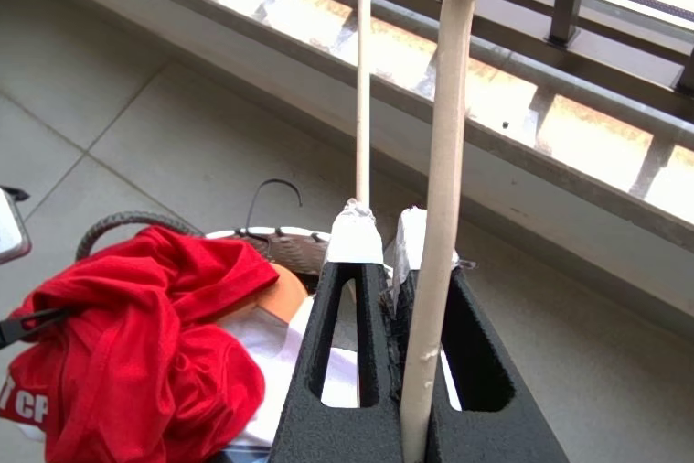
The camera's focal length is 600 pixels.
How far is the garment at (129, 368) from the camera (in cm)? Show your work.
Actual size ≈ 23.7 cm
Endpoints: (46, 461), (243, 243)
Apparent size = √((243 − 46)² + (461 − 243)²) = 294 px
Distance = focal length × actual size / apparent size = 600 × 23.7 / 294 = 48.4 cm
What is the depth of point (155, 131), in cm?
112.3
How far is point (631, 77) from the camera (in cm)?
57.4
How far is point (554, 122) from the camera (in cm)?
63.2
